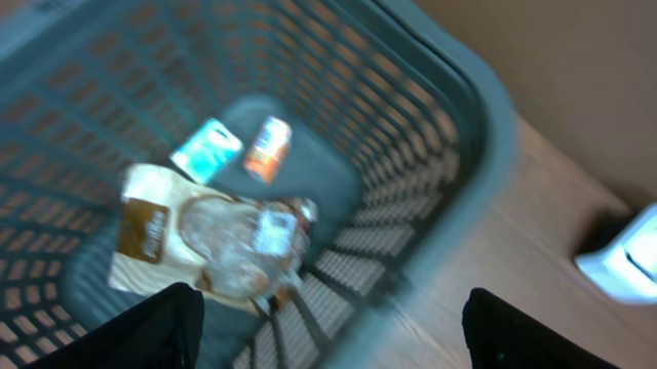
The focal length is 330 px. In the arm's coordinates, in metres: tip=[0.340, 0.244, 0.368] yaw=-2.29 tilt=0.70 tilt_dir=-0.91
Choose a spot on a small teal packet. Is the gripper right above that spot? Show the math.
Small teal packet: at (213, 147)
Where the gripper would land: (286, 271)
Offset right in the picture ~ -0.098 m
Offset up in the picture ~ 0.152 m
Picture right, in the arm's axes = (cos(yaw), sin(yaw)) = (cos(-2.29), sin(-2.29)) = (-0.659, -0.752)
Picture up, in the arm's axes = (-sin(yaw), cos(yaw)) = (0.752, -0.659)
Move = offset right * picture right + offset up * picture up = -0.098 * (-0.659, -0.752) + 0.152 * (0.752, -0.659) = (0.179, -0.026) m
Target = tip + move = (0.340, 0.244) + (0.179, -0.026) = (0.519, 0.218) m
Length of the move = sqrt(0.179**2 + (-0.026)**2) = 0.181 m
Lined up (within 0.02 m)? 0.181 >= 0.02, so no
